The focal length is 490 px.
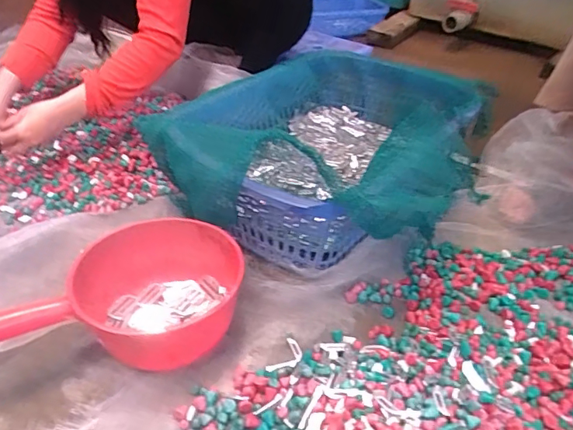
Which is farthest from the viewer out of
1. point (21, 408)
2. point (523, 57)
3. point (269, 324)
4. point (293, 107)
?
point (523, 57)

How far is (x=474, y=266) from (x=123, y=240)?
1.569ft

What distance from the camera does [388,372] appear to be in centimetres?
54.3

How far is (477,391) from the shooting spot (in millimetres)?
524

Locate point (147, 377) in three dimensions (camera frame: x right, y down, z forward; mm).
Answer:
(-156, 181, 552)

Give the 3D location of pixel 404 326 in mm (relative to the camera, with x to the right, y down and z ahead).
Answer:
(147, 140, 619)

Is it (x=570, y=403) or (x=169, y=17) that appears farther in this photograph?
(x=169, y=17)

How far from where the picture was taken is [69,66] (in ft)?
4.147

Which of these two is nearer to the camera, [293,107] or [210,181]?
[210,181]

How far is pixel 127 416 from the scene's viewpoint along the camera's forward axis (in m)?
0.509

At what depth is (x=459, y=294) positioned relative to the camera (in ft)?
2.185

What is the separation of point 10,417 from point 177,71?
2.240 feet

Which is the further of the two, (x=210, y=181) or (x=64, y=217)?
(x=64, y=217)

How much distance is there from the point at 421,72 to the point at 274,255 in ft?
1.455

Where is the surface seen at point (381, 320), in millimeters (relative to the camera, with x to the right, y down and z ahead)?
(121, 134, 628)

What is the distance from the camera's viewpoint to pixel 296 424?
0.502m

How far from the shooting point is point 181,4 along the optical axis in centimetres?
79.4

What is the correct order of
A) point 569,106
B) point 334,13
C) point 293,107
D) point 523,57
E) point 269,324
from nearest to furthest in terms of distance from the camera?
point 269,324 < point 569,106 < point 293,107 < point 334,13 < point 523,57

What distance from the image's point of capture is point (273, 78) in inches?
33.22

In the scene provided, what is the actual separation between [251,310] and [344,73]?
19.96 inches

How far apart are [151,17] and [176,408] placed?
1.975 feet

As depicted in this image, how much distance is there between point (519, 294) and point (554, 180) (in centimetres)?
26.5

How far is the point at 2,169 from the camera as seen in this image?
85.9 cm
